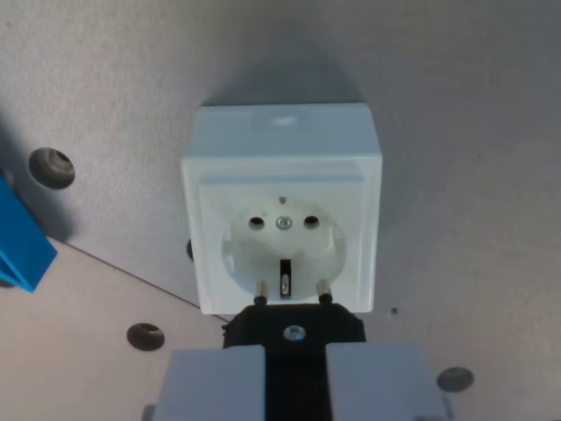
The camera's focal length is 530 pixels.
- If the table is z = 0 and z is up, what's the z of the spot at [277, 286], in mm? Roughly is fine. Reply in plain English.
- It's 42 mm up.
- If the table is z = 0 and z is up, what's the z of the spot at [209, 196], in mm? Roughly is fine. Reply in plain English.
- Its height is 44 mm.
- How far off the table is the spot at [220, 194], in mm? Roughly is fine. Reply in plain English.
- Its height is 45 mm.
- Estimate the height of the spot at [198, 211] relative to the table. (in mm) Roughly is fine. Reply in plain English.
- It's 42 mm up.
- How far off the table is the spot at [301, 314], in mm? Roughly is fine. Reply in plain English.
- It's 93 mm up.
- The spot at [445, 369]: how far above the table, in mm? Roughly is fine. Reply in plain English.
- It's 0 mm up.
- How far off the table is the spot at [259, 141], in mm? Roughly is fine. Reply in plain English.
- It's 33 mm up.
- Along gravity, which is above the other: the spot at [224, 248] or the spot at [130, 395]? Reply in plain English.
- The spot at [224, 248] is higher.
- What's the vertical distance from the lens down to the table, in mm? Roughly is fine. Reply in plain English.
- It's 186 mm up.
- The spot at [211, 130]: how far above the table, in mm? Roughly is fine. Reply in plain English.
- It's 24 mm up.
